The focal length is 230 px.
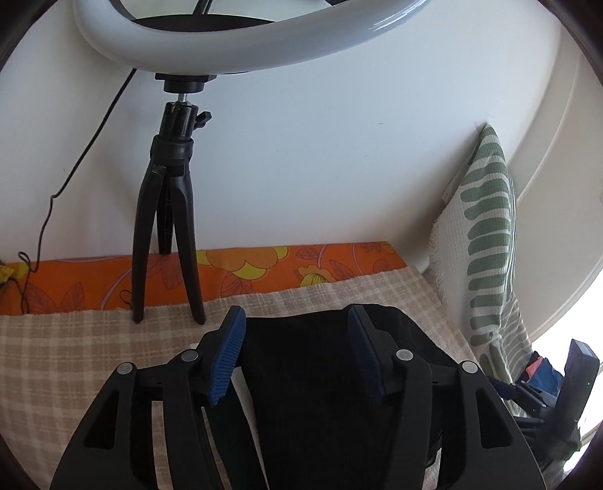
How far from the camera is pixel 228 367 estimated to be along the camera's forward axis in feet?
0.272

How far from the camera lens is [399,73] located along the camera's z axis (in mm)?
207

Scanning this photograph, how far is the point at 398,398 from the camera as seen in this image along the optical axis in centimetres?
6.1

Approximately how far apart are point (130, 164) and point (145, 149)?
0.071 feet

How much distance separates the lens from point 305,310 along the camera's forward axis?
0.957 ft

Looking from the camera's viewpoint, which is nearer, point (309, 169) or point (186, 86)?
point (186, 86)

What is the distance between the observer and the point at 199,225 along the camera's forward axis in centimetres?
26.9

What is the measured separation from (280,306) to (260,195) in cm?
13.8

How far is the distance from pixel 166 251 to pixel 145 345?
0.404 feet

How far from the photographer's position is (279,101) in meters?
0.194

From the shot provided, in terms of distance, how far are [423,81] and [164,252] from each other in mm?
422

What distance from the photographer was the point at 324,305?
31.0 centimetres

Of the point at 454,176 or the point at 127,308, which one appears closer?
the point at 127,308

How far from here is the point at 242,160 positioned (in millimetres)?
229

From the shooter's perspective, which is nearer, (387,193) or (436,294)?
(387,193)

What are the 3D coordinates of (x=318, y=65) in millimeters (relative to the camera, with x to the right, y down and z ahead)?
(21, -181, 176)

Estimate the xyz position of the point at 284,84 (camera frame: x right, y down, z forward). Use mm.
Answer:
(-13, -157, 182)
